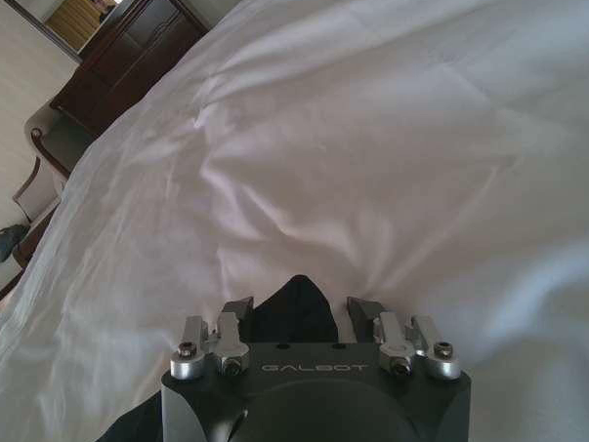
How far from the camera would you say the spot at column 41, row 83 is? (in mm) about 2934 millimetres
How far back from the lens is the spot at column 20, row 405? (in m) about 0.423 metres
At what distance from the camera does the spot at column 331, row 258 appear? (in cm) about 24.8 centimetres
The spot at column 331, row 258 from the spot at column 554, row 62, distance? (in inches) about 6.6 inches
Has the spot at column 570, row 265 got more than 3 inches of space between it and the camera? yes
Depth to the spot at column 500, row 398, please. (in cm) about 13.6 centimetres
